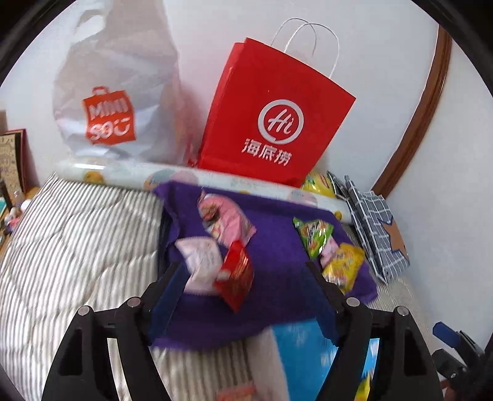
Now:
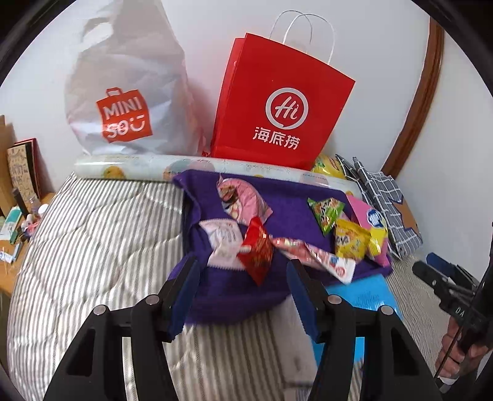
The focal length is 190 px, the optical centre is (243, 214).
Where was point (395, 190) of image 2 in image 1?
[385, 210]
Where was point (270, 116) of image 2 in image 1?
[262, 129]
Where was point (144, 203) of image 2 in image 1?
[122, 213]
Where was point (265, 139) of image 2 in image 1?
[254, 153]
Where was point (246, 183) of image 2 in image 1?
[230, 202]
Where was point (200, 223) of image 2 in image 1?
[178, 242]
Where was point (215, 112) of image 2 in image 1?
[206, 120]
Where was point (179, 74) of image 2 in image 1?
[171, 77]
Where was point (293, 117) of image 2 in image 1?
[286, 131]
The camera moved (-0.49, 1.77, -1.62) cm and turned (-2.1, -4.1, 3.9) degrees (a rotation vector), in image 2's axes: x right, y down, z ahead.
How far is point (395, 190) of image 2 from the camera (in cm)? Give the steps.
Match in image 1: (385, 210)
Lens distortion: too large to triangulate
Depth ≈ 48.2 cm
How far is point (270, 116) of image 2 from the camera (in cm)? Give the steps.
Match in image 1: (262, 129)
Lens distortion: too large to triangulate
Depth ≈ 31.1 cm
